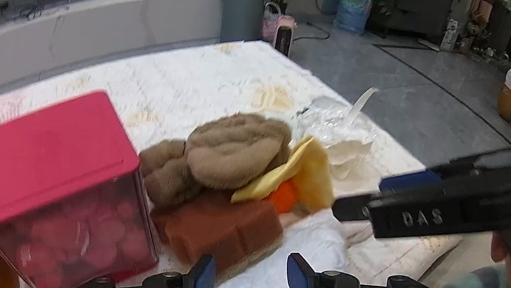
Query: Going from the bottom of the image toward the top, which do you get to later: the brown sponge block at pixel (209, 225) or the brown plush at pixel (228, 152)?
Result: the brown plush
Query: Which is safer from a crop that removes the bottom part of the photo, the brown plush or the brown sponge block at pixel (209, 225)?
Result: the brown plush
